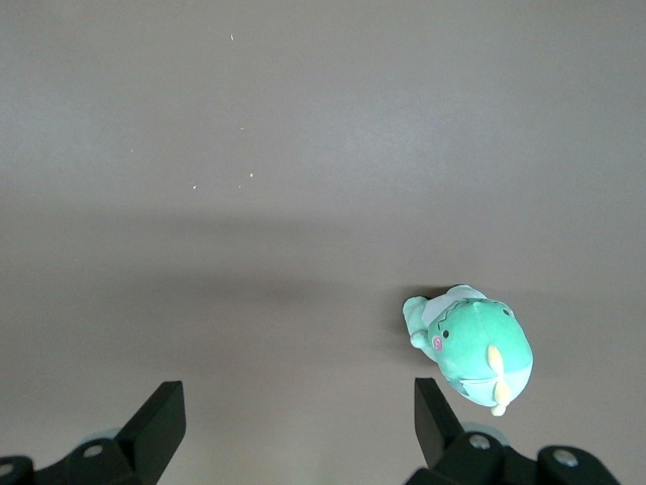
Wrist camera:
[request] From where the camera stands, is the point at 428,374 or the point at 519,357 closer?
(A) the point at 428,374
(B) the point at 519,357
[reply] B
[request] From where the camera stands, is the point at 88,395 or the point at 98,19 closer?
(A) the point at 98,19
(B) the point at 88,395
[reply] A
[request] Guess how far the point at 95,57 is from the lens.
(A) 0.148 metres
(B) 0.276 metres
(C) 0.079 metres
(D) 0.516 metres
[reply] D
